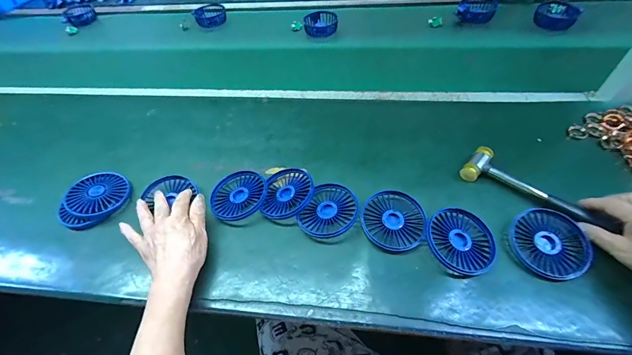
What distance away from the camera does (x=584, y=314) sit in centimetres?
34.6

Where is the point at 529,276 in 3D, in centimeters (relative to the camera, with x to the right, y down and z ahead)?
(25.8, 12.0, 36.8)

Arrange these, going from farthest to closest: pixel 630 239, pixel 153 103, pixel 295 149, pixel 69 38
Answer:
pixel 69 38 > pixel 153 103 > pixel 295 149 > pixel 630 239

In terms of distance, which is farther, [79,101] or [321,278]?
[79,101]

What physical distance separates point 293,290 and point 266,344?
222 millimetres

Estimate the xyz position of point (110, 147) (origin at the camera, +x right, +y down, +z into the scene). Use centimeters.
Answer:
(-39.0, -5.6, 58.0)

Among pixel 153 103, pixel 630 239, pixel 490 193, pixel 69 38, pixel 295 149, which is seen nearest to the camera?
pixel 630 239

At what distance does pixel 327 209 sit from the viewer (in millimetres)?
435

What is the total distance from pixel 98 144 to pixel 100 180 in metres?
0.139

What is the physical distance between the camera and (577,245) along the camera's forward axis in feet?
1.235

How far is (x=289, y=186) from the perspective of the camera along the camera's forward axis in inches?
18.04

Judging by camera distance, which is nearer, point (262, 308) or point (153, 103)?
point (262, 308)

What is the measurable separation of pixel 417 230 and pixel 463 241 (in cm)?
5.8

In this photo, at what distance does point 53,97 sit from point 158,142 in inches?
11.63

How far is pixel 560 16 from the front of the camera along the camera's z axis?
690mm

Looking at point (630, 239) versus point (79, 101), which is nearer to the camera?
point (630, 239)

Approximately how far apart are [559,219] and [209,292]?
18.08 inches

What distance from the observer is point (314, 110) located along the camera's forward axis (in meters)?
0.570

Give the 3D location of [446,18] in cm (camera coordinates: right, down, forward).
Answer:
(31.2, -38.1, 73.0)

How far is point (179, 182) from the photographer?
48.5 centimetres

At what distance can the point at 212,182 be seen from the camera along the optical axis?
0.499 metres

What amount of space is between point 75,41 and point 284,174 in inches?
31.53

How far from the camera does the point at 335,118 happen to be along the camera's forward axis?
1.822ft
